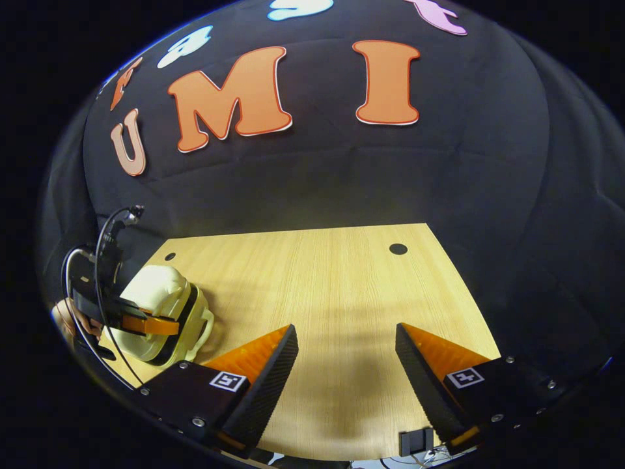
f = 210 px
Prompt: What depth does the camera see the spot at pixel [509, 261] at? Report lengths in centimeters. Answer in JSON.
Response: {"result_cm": 47.6}

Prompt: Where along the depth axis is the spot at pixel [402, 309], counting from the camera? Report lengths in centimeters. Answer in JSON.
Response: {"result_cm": 40.4}

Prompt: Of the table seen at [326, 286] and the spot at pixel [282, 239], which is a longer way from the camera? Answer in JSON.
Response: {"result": "spot at pixel [282, 239]"}

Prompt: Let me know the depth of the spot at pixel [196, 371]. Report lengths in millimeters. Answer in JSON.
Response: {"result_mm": 70}

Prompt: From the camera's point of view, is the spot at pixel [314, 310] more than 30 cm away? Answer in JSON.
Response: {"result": true}

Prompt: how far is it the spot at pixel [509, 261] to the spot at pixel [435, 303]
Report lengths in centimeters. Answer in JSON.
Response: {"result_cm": 40.3}

